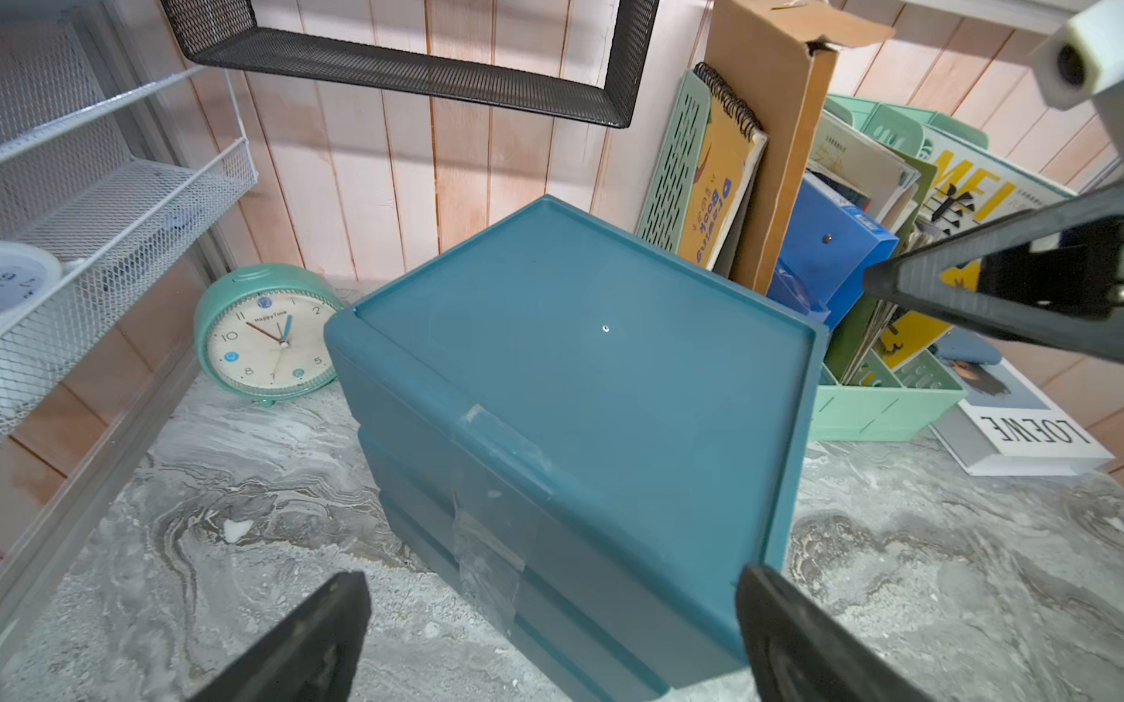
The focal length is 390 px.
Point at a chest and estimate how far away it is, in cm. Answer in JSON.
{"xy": [579, 377], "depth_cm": 17.7}
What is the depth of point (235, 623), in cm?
27.6
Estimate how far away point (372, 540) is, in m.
0.323
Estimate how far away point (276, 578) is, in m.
0.297
